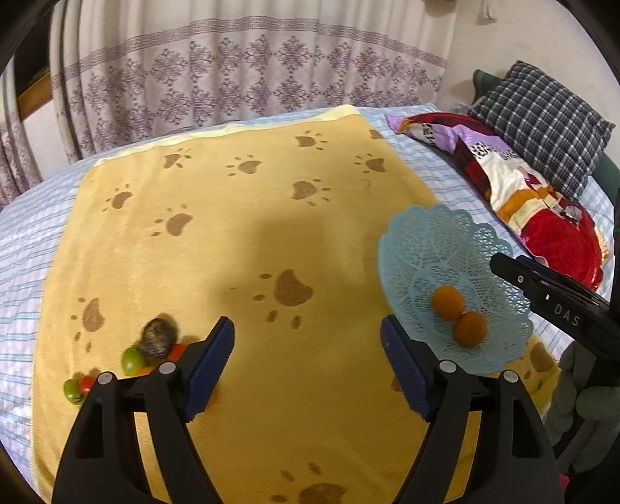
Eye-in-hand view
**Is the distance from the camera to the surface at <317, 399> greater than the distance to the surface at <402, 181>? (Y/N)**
N

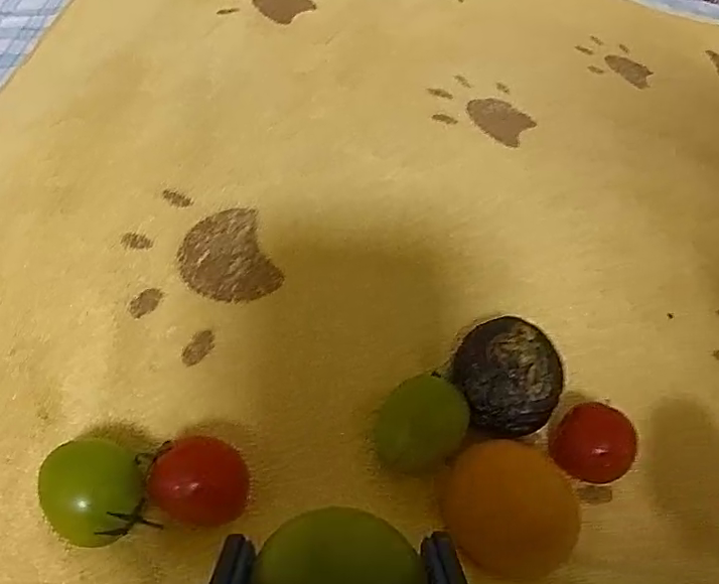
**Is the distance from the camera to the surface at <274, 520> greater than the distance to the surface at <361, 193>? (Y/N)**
N

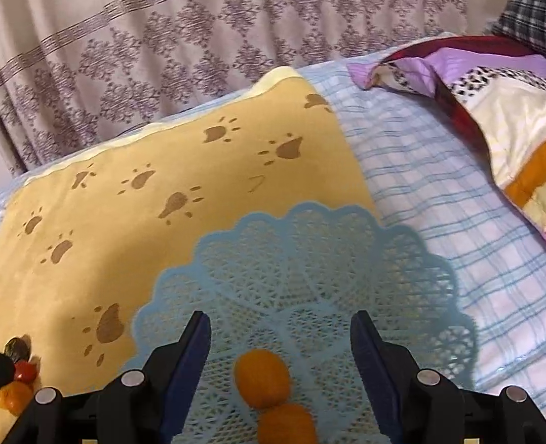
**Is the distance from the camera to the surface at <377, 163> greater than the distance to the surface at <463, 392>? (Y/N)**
Y

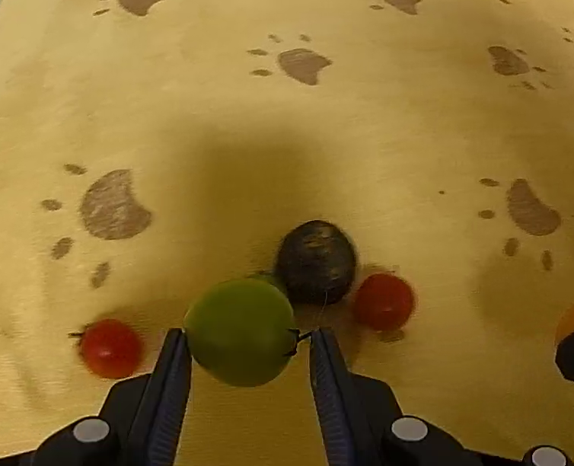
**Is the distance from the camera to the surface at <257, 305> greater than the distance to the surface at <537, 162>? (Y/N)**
N

